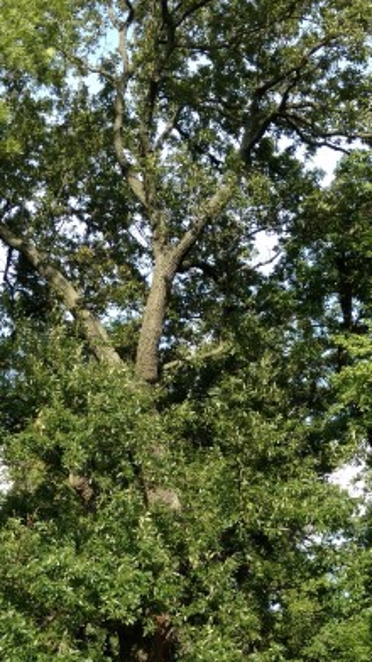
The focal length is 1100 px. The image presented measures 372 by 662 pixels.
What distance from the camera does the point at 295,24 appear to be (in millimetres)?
20347

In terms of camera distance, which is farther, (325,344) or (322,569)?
(325,344)

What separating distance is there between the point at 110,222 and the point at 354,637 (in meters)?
8.76

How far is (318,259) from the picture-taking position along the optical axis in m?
21.6

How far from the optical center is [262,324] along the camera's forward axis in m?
20.4

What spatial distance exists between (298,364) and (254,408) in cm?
157

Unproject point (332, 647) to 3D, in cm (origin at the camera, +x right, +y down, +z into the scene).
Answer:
(250, 537, 1843)

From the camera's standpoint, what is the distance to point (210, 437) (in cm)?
1834

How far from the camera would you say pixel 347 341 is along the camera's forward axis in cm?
1983

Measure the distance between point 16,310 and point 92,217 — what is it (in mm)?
2498

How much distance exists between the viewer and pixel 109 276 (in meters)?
20.2

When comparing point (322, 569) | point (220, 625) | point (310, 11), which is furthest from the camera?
point (310, 11)

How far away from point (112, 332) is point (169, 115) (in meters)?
4.23

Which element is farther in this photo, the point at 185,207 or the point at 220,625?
the point at 185,207

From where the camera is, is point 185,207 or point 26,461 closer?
point 26,461

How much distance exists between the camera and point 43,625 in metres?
13.3

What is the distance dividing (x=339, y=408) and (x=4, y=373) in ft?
19.7

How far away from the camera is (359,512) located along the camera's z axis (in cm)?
1753

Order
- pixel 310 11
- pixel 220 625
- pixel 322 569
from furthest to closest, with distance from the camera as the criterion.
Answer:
pixel 310 11 > pixel 322 569 > pixel 220 625

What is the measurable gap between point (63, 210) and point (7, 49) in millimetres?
5616

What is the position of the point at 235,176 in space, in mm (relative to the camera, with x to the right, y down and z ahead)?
(835, -2566, 18988)

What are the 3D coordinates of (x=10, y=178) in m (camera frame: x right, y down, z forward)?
(-3.03, -2.61, 19.36)

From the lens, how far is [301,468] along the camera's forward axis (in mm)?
17006
